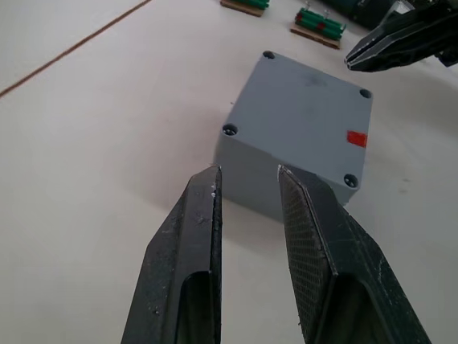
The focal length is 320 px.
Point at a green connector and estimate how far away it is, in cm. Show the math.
Location: (329, 28)
Edges: (296, 14), (341, 33)
Span in pixels = sqrt((341 - 296)**2 + (33 - 14)**2) = 49 px
Physical span ~ 4.6 cm
Depth = focal length * physical span / span in pixels = 320 * 4.6 / 49 = 30.0 cm
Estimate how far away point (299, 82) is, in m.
0.182
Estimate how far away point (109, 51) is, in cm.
24.8
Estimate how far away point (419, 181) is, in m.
0.223
